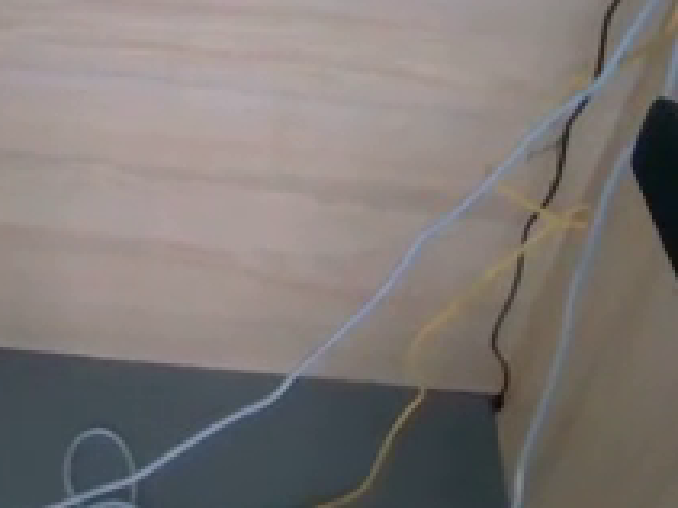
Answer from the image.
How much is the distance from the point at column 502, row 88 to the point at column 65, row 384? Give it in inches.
Straight line: 23.5 inches.

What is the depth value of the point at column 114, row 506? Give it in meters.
1.149 meters, roughly.

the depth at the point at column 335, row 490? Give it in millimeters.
About 1204 millimeters.

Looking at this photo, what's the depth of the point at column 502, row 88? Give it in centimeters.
98.4 centimeters.

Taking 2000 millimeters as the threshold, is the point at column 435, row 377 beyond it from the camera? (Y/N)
N.

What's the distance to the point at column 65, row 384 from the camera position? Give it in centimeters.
That's 121.5 centimeters.

